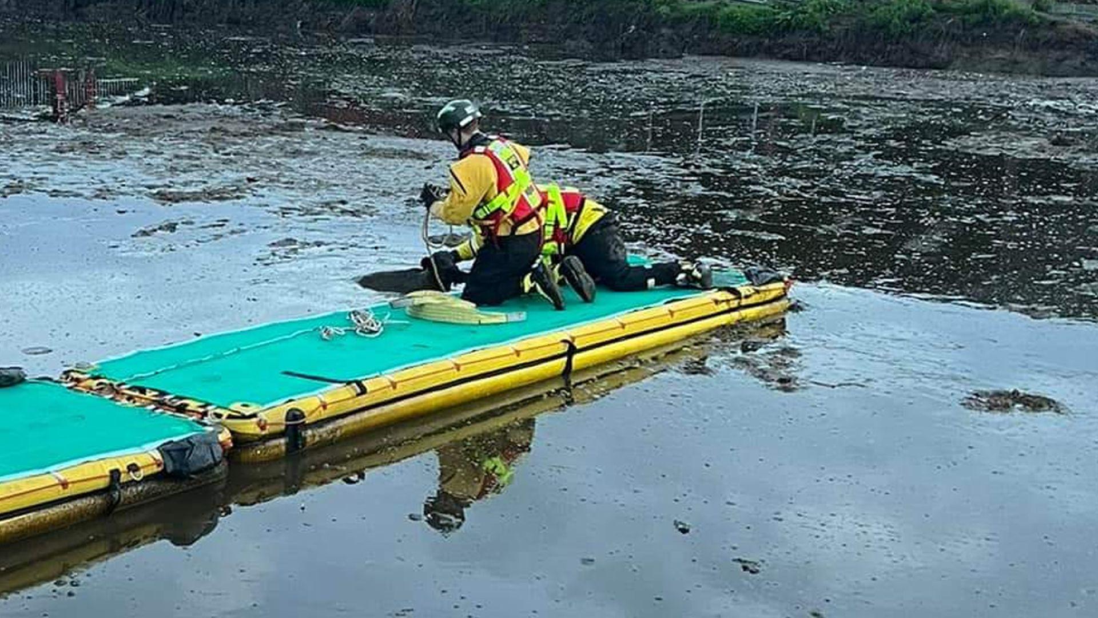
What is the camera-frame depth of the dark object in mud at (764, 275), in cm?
1068.8
